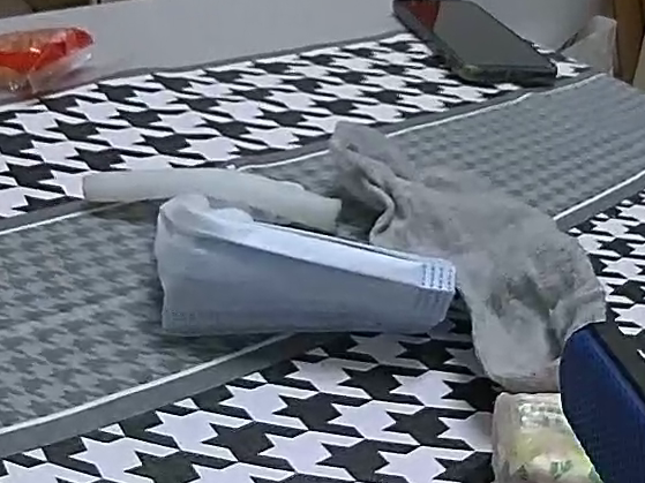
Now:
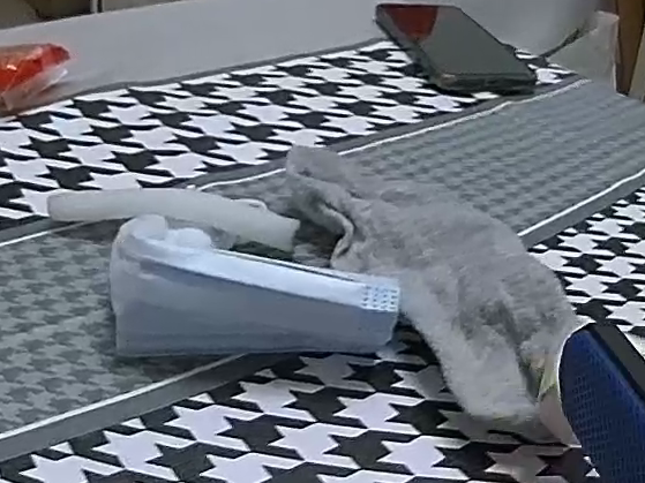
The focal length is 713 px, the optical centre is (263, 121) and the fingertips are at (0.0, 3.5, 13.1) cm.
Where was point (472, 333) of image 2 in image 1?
[501, 309]
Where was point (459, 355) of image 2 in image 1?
[491, 332]
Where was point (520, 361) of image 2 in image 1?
[548, 329]
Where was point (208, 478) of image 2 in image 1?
[268, 458]
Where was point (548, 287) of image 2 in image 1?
[579, 265]
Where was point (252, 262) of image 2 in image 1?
[307, 238]
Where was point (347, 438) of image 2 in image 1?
[405, 415]
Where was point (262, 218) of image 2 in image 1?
[304, 198]
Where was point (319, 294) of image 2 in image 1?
[376, 272]
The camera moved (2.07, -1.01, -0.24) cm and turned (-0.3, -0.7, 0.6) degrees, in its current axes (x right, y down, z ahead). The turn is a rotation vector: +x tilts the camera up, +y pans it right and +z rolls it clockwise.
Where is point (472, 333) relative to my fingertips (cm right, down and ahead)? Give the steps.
Match in image 1: (501, 309)
Lens distortion: too large to triangulate
Estimated depth ≈ 23.4 cm
Right of the camera ≈ 7.3 cm
Down from the camera ≈ 7.4 cm
From the fingertips = (right, down, depth) - fingertips = (7.3, 7.4, 23.4) - (0.0, 3.5, 13.1) = (7.3, 3.9, 10.3) cm
Between the fingers? no
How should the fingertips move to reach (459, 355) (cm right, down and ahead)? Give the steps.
Match in image 1: (491, 332)
Lens distortion: too large to triangulate
Estimated depth ≈ 21.9 cm
Right of the camera ≈ 6.4 cm
Down from the camera ≈ 7.7 cm
From the fingertips = (right, down, depth) - fingertips = (6.4, 7.7, 21.9) - (0.0, 3.5, 13.1) = (6.4, 4.2, 8.8) cm
Between the fingers? no
